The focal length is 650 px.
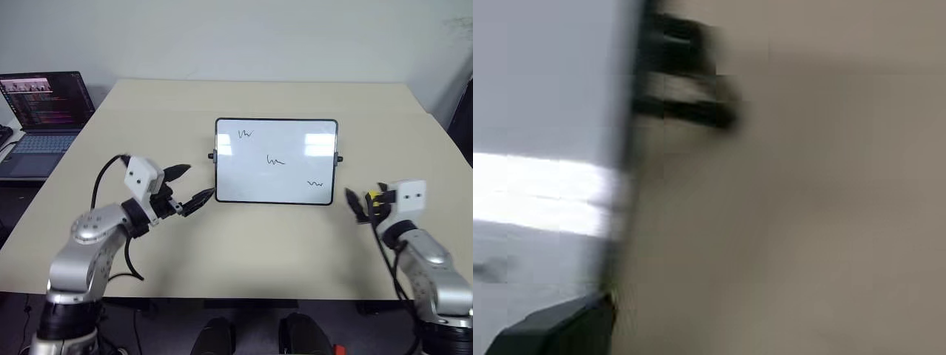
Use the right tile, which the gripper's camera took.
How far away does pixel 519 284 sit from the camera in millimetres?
168

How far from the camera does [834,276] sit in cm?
21.0

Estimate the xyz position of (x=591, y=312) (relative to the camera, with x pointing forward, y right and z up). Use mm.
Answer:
(93, -17, -19)

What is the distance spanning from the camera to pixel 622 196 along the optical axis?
6.71 inches

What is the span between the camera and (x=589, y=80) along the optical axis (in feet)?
0.582

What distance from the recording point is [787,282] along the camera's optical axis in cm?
20.9

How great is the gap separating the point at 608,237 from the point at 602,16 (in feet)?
0.194

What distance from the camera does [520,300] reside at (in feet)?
0.546

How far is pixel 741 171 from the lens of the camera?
245 millimetres

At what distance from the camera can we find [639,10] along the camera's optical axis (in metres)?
0.178

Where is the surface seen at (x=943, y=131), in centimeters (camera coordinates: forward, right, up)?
(25.7, 9.4, 1.9)

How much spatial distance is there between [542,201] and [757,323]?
76 millimetres

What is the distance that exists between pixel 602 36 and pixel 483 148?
0.143 feet

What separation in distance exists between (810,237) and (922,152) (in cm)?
6.3

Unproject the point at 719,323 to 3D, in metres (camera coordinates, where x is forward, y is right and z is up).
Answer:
(0.199, 0.003, -0.046)

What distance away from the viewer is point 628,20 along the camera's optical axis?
0.585 feet
